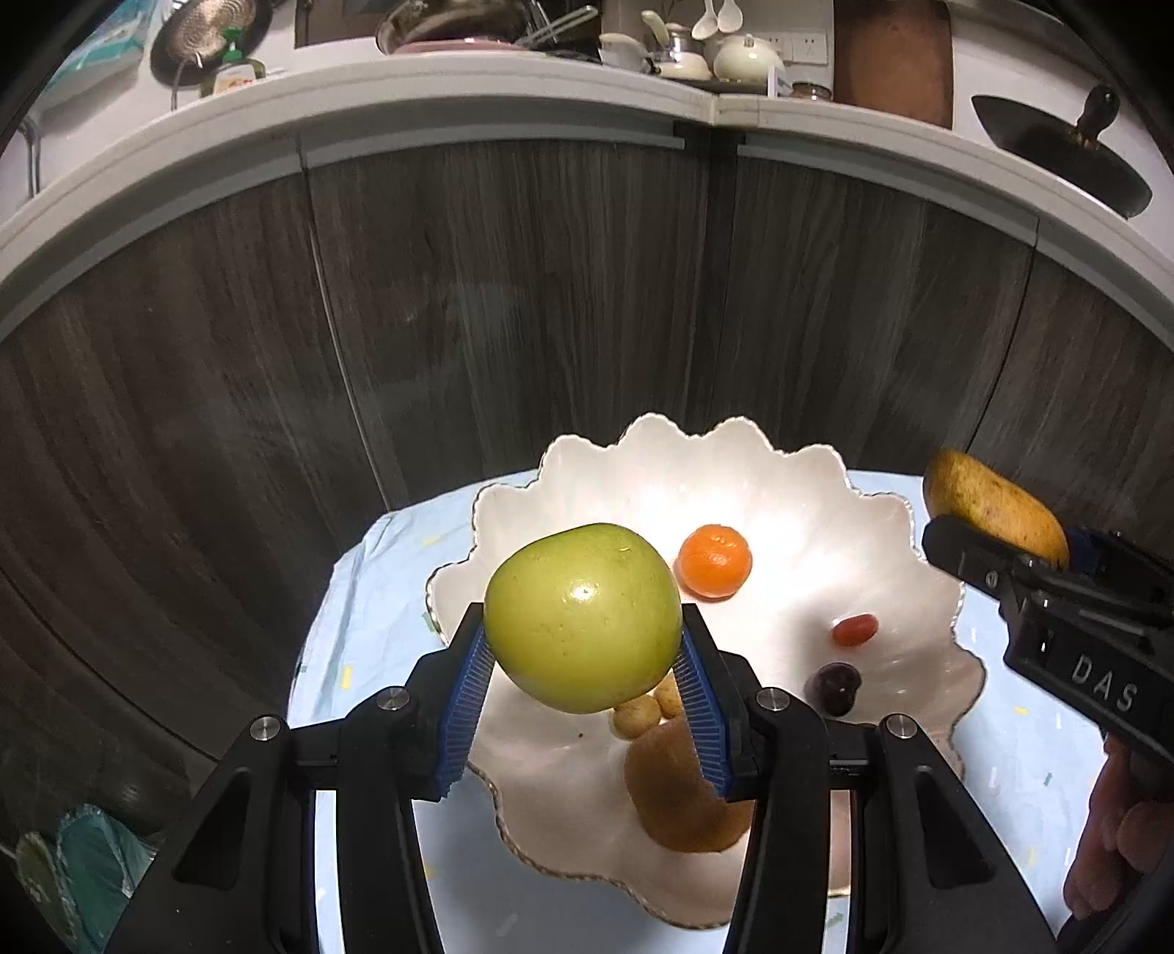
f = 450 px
Going left to right through the image, is the dark grape at pixel (837,684) the first of the green apple at pixel (585,607) and the dark grape at pixel (837,684) you would count?
a. no
b. yes

a. no

After a horizontal flip of the picture, which one should I tell a viewer is the leftmost, the dark grape at pixel (837,684) or the green apple at pixel (585,607)?
a. the dark grape
b. the green apple

a. the dark grape

If the camera faces along -z, as in OpenGL, which would have the smaller z coordinate, the dark grape at pixel (837,684) or the green apple at pixel (585,607)?
a. the green apple
b. the dark grape

b. the dark grape

If this photo were flipped top-to-bottom, on which side of centre would the white scalloped bowl at pixel (833,551) be: right or left?
a. left
b. right

b. right

If the arm reached for the image centre instead of the white scalloped bowl at pixel (833,551), which way would it need to shift to reach the white scalloped bowl at pixel (833,551), right or left?
a. left
b. right

b. right

